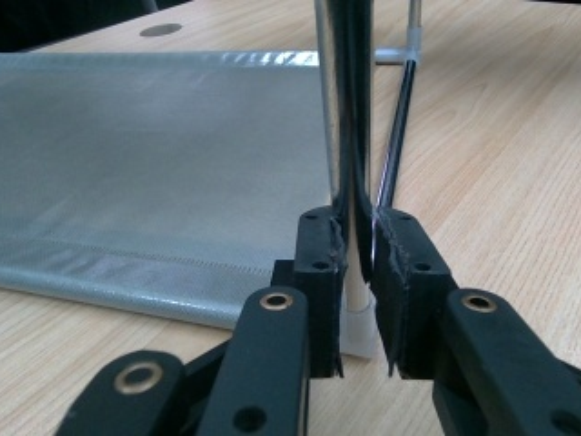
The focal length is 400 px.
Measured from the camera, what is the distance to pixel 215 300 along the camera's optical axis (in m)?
0.158

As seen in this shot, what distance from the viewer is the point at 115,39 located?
0.478m

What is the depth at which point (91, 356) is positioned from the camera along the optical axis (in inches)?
5.87

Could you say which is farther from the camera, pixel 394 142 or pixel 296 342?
pixel 394 142

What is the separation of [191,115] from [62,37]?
1.715 m

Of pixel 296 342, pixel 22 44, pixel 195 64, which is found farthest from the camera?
pixel 22 44

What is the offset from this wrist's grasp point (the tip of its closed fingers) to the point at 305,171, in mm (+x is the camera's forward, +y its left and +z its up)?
(109, 8, 34)

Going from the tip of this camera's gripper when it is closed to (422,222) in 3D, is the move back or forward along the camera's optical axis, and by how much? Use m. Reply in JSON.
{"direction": "forward", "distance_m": 0.066}

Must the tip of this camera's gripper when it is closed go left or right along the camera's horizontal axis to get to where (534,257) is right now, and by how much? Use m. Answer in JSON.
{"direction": "right", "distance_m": 0.083}

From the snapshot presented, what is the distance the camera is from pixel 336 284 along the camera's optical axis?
7.8 cm

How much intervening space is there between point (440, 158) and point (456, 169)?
1.3 cm

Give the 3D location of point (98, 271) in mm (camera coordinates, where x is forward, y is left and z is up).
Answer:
(180, 84, -24)

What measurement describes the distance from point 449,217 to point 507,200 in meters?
0.031

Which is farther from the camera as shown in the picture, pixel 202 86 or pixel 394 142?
pixel 202 86

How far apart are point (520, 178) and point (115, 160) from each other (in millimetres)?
237

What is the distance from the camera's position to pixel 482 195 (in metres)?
0.188

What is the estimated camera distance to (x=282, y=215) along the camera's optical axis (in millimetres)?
195

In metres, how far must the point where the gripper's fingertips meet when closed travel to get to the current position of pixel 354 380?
0.046

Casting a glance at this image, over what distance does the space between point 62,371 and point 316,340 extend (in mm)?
115

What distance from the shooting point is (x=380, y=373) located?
123 mm

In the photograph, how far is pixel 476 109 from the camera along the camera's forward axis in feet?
0.827

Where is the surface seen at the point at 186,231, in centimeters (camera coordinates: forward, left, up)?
(19.5, 5.0, -0.7)

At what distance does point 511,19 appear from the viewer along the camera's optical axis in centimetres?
38.2

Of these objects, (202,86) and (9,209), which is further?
(202,86)

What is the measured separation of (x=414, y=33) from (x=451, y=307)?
1.095 ft

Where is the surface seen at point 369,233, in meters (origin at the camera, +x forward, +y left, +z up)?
(0.097, -0.020, -0.004)

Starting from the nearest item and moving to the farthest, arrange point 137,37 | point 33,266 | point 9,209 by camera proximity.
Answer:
point 33,266, point 9,209, point 137,37
